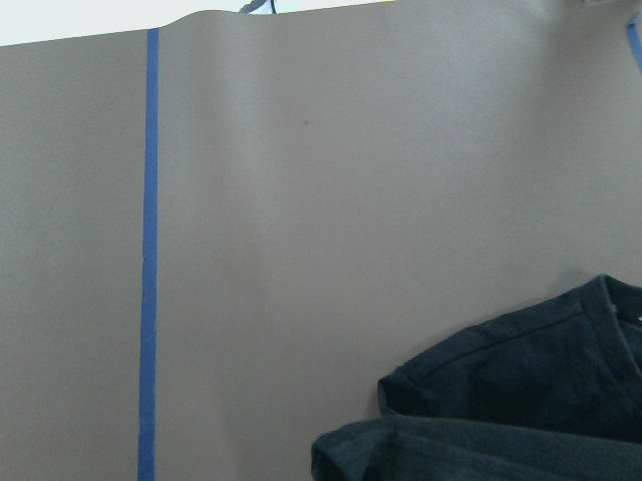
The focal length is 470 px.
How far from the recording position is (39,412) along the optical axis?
289mm

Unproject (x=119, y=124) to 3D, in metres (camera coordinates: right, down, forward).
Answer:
(-0.158, -0.093, 0.367)

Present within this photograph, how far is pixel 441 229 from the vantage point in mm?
326

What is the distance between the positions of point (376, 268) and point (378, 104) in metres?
0.14

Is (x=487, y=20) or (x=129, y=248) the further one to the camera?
(x=487, y=20)

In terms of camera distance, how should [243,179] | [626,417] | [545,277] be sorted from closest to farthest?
[626,417] < [545,277] < [243,179]

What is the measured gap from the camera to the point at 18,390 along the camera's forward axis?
29.4 cm

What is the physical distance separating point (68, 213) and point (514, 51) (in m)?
0.37

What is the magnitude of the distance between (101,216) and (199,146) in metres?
0.09

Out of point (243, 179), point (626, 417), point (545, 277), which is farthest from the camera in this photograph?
point (243, 179)

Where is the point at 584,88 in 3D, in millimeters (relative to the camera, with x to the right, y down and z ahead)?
(207, -122, 367)

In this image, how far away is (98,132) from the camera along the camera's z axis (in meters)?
0.36

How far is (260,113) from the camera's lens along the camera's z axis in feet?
1.20

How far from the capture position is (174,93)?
1.234 feet

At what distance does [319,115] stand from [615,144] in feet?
0.73

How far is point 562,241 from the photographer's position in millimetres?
321

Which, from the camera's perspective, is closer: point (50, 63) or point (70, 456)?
point (70, 456)

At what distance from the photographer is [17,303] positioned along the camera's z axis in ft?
1.03

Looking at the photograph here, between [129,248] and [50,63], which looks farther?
[50,63]

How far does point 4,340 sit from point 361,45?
34.4 centimetres

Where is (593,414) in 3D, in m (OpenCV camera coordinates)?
(0.160, 0.101, 0.274)

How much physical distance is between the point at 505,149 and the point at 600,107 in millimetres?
87

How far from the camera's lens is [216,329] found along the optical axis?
0.999ft
